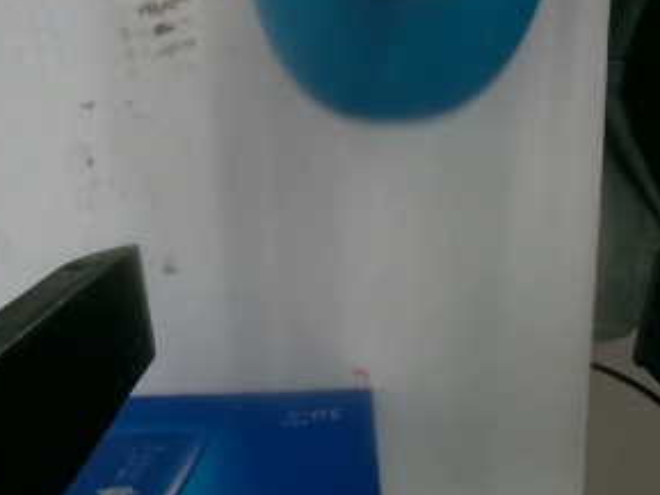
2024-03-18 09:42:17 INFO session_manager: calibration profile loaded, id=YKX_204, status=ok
Report the depth value at the spot at pixel (x=192, y=201). Answer in m. Use a full sentence.
The spot at pixel (x=192, y=201) is at a depth of 0.290 m.
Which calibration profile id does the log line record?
The calibration profile id is YKX_204.
Depth estimate for the spot at pixel (x=341, y=343), please. Answer in m. Use a full sentence.
The distance between the lens and the spot at pixel (x=341, y=343) is 0.308 m.
So is the spot @ (x=396, y=42) further from the camera than 0.38 m, would you say?
no
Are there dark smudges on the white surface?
Yes, there are
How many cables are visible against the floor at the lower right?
One cable
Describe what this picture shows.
Between dark gripper jaws, a marked white surface holds a blue printed rectangular item at the bottom and a rounded blue object at the top.
